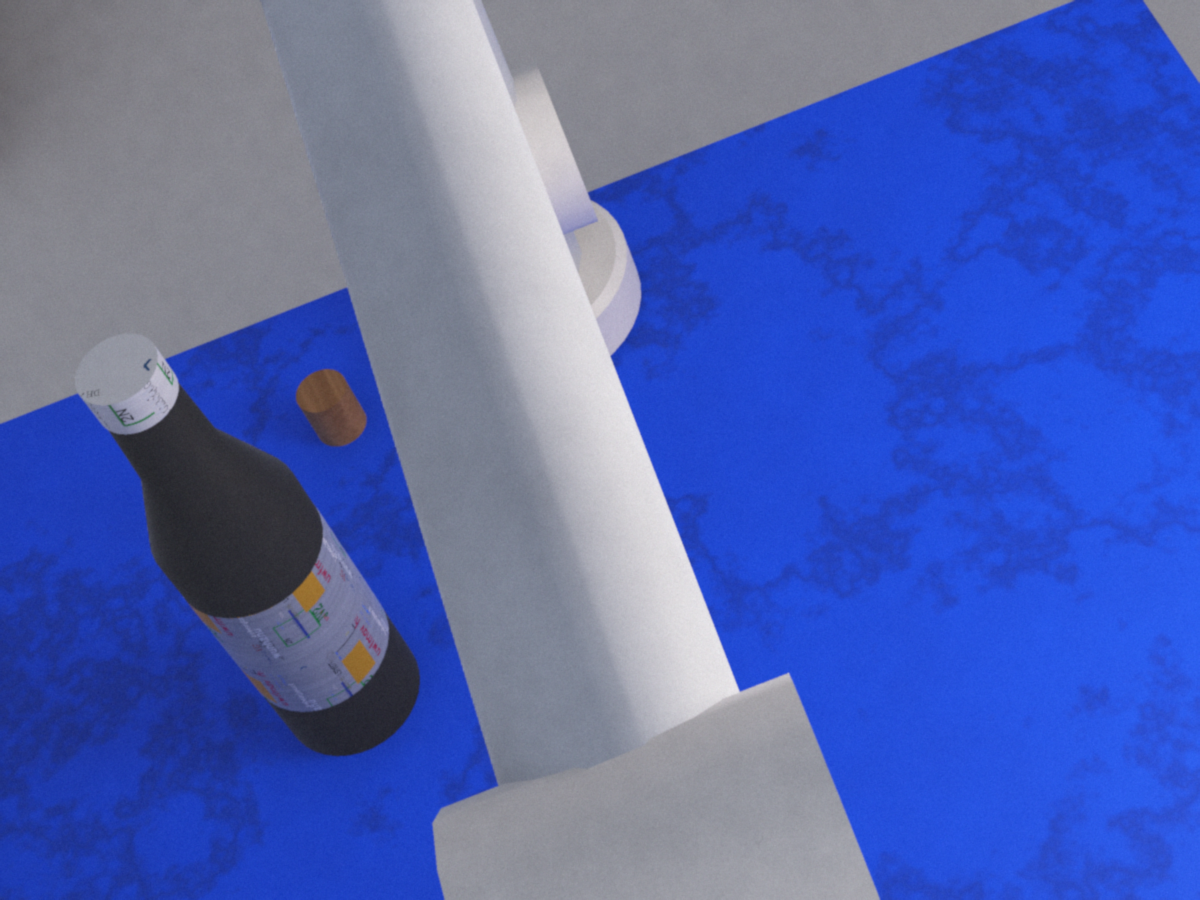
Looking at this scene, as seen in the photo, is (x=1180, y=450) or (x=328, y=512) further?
(x=328, y=512)

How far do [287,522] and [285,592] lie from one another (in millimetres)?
29

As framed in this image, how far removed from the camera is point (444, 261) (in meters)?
0.505

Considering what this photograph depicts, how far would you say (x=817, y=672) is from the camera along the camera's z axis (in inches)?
33.25

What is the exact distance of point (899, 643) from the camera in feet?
2.764

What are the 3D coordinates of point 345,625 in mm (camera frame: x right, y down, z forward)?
(-98, 68, 821)

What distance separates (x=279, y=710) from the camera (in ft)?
2.813

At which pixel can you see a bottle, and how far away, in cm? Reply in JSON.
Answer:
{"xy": [254, 558], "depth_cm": 76.6}

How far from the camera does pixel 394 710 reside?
871mm

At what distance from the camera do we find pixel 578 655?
444 millimetres

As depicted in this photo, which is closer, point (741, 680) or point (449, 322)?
point (449, 322)

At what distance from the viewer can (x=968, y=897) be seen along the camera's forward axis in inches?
30.55

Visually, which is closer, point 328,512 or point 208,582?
point 208,582

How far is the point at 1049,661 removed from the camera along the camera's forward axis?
0.821m

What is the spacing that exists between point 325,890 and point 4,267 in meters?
1.387

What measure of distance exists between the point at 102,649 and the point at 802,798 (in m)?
0.595

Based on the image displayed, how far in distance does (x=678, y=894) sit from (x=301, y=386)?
589 millimetres

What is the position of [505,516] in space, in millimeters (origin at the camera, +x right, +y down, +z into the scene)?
(-21, 15, 465)
